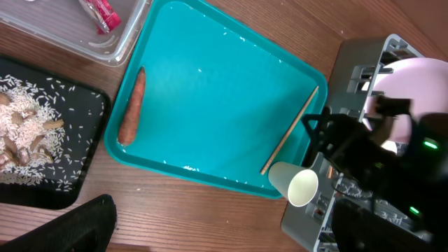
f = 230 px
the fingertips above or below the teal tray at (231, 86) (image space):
below
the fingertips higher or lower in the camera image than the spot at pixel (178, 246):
higher
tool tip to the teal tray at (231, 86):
36.2cm
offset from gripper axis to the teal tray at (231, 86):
1.2cm right; 5.1cm down
